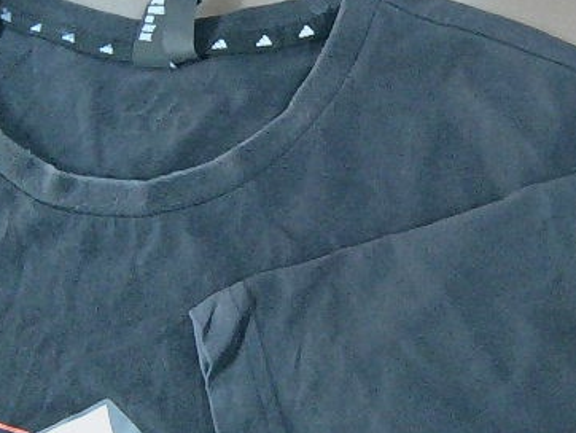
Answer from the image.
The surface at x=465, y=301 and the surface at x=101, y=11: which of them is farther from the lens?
In this photo, of the surface at x=465, y=301 and the surface at x=101, y=11, the more distant one is the surface at x=101, y=11.

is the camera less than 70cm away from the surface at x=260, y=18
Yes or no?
Yes

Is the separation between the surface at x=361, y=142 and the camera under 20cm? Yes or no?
No

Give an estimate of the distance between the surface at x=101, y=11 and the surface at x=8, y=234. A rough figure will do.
distance from the surface at x=101, y=11 to the surface at x=8, y=234 is roughly 11cm

